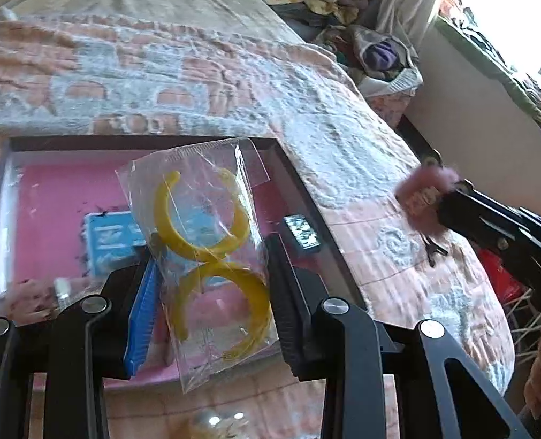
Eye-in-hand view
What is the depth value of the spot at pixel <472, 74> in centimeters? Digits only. 134.8
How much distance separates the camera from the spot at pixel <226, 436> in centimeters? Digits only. 19.2
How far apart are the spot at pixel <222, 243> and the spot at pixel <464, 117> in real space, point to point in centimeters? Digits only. 177.9
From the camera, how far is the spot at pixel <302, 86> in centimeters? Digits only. 58.9
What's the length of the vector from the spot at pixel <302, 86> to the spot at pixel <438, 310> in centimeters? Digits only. 45.4
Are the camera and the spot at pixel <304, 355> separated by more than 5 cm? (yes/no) Yes.
